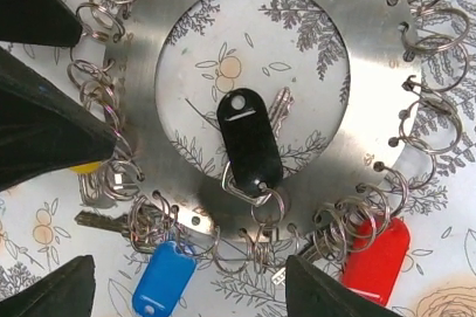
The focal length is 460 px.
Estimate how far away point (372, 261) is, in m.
0.199
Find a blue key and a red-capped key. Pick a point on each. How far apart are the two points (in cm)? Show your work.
Blue key: pixel (170, 270), depth ≈ 22.9 cm
Red-capped key: pixel (372, 270), depth ≈ 20.0 cm
Offset across the image ≈ 9.0 cm
Depth offset = 22.9 - 20.0 = 2.9 cm
Distance = √(offset across the image² + depth offset²) = √(9.0² + 2.9²) = 9.5 cm
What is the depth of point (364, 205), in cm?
19.6
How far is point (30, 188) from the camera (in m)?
0.250
